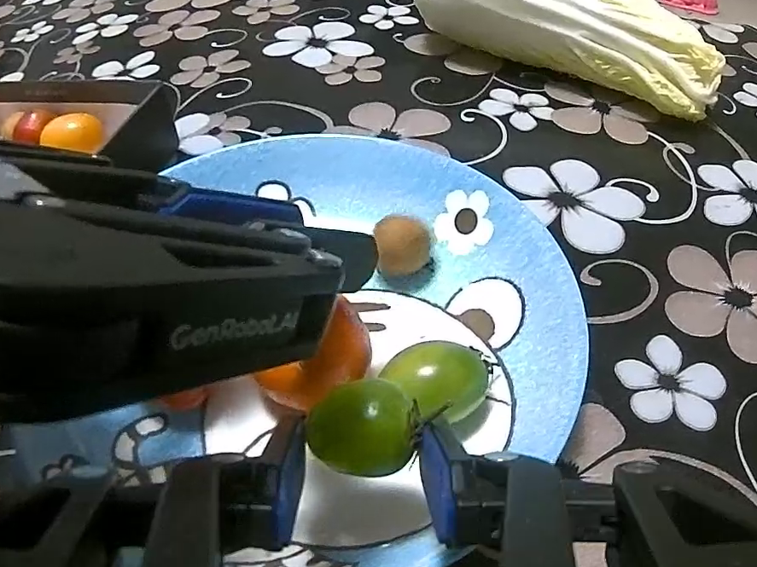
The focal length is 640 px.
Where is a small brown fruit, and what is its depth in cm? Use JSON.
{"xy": [404, 245], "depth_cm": 24.3}
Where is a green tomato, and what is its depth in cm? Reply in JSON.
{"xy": [361, 426], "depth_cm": 13.2}
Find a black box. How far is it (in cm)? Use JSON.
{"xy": [126, 128], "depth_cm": 28.6}
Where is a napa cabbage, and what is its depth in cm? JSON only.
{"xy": [561, 8], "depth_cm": 33.3}
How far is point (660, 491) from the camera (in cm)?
7.7
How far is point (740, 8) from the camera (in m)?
1.552
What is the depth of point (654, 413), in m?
0.213
